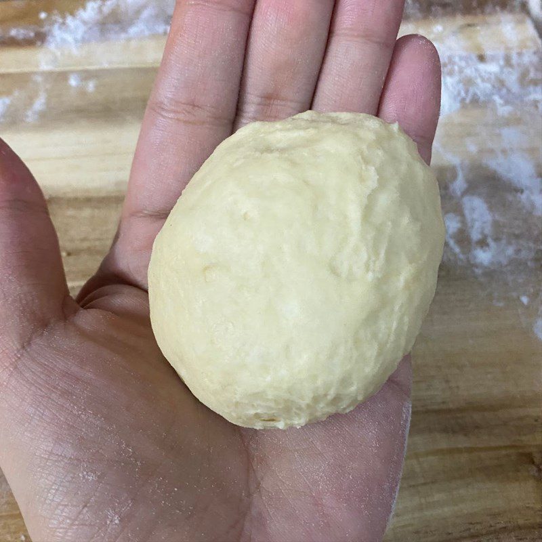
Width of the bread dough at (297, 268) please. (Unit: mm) My estimate is 71 mm.
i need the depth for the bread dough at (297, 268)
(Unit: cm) Maybe 16.9 cm.
